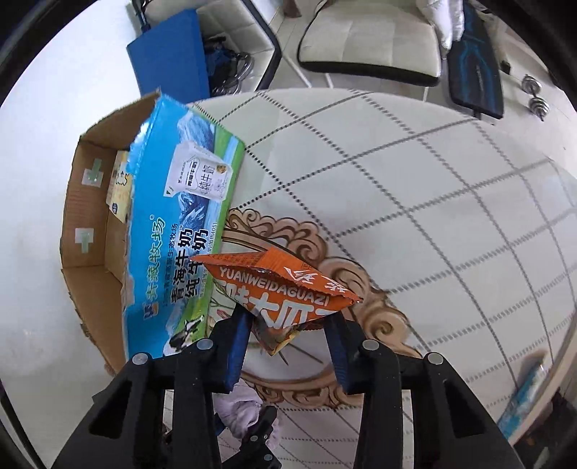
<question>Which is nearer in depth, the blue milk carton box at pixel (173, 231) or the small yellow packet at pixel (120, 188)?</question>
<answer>The blue milk carton box sits closer.</answer>
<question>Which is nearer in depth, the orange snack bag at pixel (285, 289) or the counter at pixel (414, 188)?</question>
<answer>The orange snack bag sits closer.</answer>
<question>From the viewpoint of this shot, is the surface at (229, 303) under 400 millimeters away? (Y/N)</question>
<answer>Y</answer>
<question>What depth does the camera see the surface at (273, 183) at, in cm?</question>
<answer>About 18 centimeters.</answer>
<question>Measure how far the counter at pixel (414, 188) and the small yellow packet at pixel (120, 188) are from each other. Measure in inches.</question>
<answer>It comes to 13 inches.</answer>
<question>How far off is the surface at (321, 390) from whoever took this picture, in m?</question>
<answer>0.17 meters or so.</answer>
